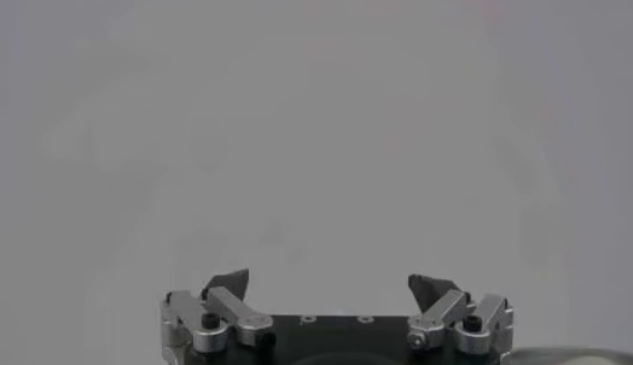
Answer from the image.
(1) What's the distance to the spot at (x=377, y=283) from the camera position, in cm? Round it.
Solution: 45 cm
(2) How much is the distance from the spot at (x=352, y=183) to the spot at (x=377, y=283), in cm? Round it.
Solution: 12 cm
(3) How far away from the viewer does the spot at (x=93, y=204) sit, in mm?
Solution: 444 mm
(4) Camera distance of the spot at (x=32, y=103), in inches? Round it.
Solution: 17 in
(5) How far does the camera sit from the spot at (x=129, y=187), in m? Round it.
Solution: 0.44 m
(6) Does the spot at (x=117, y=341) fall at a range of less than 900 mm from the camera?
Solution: yes
